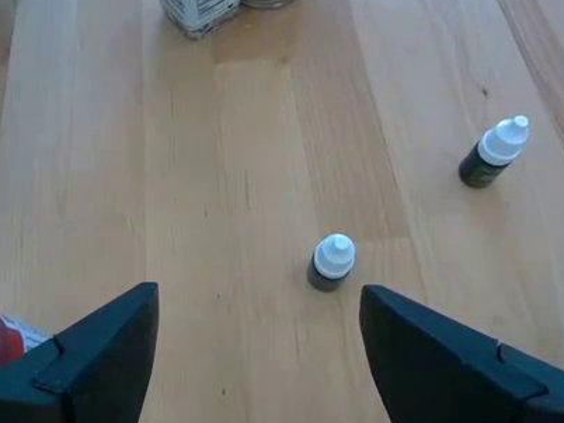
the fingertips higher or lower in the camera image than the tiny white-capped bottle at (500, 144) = lower
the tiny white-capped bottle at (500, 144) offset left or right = right by 12 centimetres
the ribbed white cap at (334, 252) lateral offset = right by 4 centimetres
